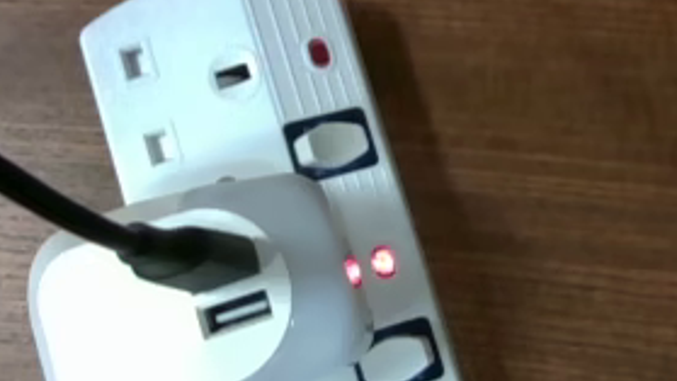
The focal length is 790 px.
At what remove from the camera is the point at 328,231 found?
0.163 meters

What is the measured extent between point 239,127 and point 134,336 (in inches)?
2.30

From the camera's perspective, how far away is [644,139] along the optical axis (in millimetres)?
202

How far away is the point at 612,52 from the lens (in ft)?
0.677

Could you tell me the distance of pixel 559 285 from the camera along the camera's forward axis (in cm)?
20.2

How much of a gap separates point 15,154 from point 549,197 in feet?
0.495

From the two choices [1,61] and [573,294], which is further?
[1,61]

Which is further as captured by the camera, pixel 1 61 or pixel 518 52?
pixel 1 61

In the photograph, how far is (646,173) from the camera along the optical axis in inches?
7.91

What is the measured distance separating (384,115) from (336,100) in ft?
0.073

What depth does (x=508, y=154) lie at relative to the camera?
209mm

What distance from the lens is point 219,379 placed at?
0.157 m

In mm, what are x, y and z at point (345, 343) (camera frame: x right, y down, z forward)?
(2, 31, 161)

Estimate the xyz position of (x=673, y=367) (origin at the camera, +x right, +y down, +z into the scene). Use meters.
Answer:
(0.088, 0.046, 0.194)

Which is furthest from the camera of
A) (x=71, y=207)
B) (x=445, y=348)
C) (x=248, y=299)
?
(x=445, y=348)

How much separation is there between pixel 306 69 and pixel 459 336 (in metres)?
0.079

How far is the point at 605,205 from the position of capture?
0.663 feet

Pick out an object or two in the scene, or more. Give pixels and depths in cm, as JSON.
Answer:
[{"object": "adapter", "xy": [146, 374], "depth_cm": 16.2}, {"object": "red light", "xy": [379, 260], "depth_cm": 19.1}, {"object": "socket", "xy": [236, 110], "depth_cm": 19.7}]
